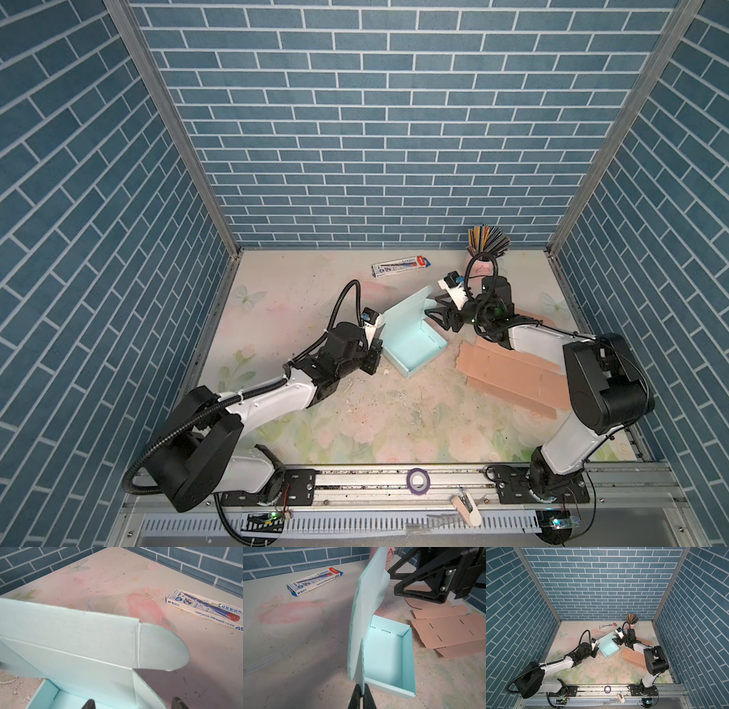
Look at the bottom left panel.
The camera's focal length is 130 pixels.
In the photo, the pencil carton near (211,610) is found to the right of the gripper.
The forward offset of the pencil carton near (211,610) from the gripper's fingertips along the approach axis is 21.1 cm.
